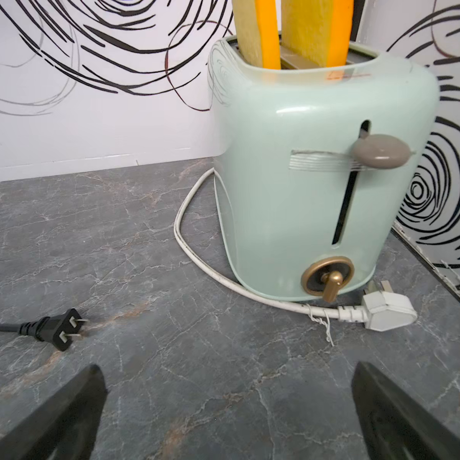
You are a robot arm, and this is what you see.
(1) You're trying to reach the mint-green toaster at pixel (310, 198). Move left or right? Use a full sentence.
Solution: To center on the mint-green toaster at pixel (310, 198), the arm must translate right.
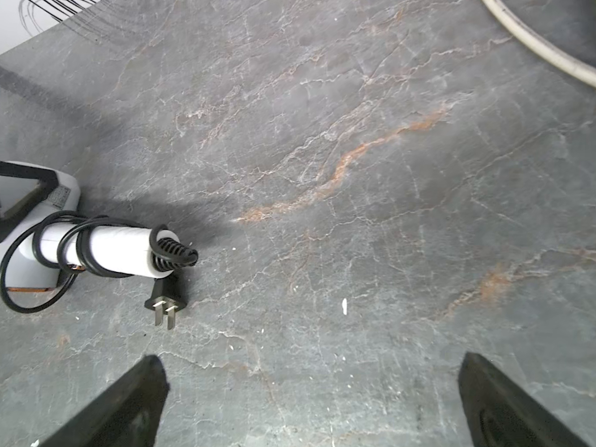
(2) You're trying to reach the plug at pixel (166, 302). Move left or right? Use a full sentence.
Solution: To center on the plug at pixel (166, 302), the arm must translate left.
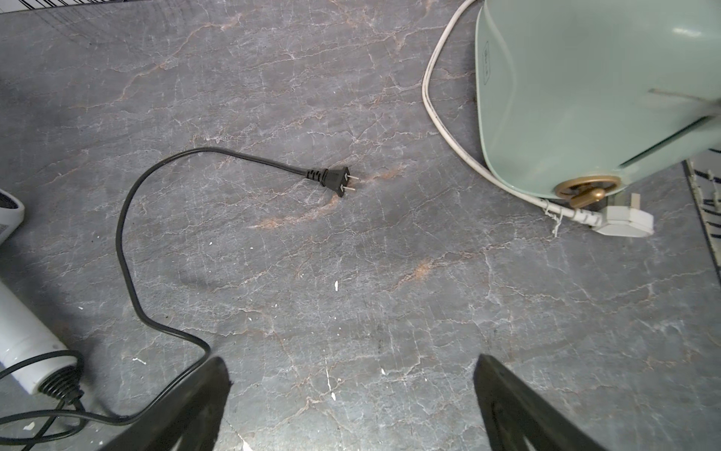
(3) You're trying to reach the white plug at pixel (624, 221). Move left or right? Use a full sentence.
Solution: To center on the white plug at pixel (624, 221), the arm must translate right.
